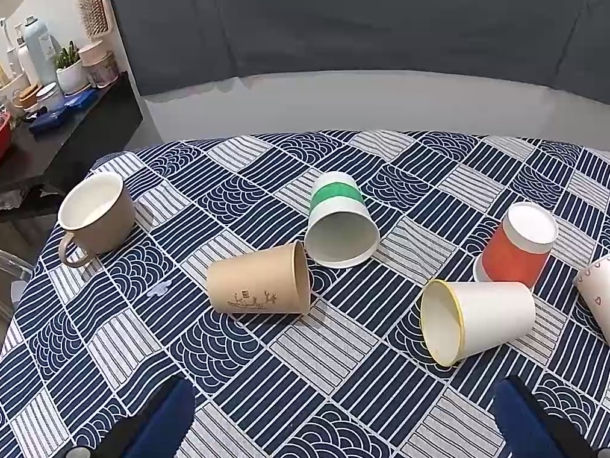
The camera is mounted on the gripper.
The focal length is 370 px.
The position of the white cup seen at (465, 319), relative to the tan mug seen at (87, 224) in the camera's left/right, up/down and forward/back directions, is 37.8 centimeters right, 9.1 centimeters down and 6.9 centimeters back.
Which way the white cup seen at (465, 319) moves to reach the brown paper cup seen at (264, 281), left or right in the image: left.
